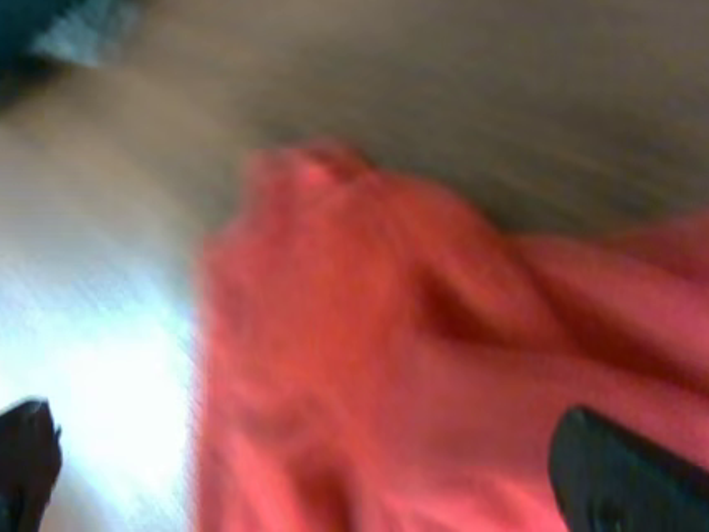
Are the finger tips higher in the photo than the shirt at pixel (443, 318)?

Nope.

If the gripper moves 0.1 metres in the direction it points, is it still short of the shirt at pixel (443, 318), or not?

Nope.

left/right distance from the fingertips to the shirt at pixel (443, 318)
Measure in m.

Right 0.041 metres.

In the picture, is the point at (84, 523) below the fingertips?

Yep.

